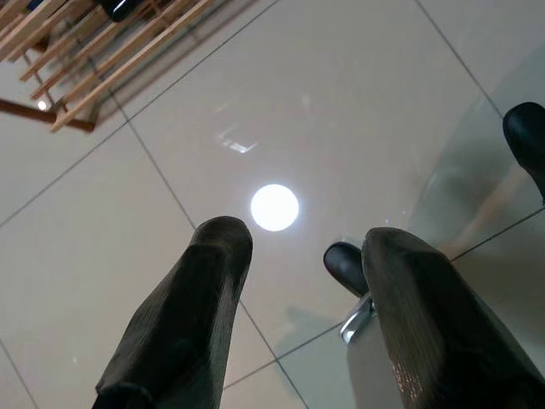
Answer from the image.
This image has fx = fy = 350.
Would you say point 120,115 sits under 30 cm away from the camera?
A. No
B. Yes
A.
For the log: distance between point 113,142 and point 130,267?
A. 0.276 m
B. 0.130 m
A.
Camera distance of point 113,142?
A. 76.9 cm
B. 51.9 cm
A.
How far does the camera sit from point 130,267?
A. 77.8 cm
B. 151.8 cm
A.
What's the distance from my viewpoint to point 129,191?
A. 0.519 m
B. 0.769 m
B.
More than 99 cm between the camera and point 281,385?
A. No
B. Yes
A.
